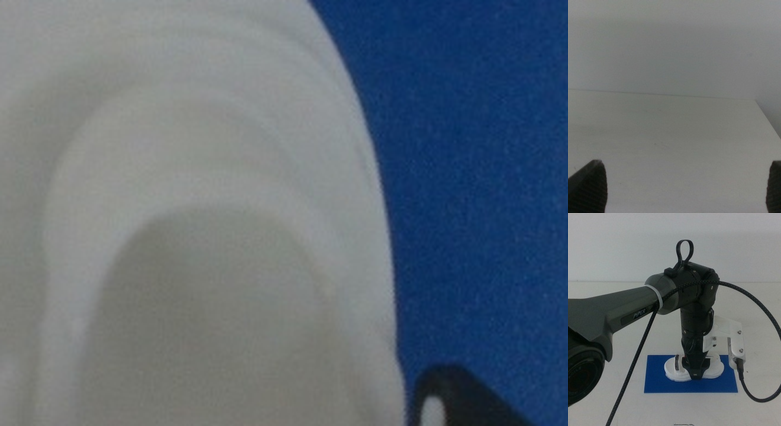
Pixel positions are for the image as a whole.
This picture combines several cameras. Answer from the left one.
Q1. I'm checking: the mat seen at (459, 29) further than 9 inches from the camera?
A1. No

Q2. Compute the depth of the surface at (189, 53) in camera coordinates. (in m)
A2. Around 0.138 meters

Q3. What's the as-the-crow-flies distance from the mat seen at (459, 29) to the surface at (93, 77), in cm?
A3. Around 5.0 centimeters

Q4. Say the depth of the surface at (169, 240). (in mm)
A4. Around 140 millimeters

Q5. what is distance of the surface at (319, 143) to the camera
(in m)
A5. Around 0.140 meters

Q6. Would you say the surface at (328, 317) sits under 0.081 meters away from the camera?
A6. No

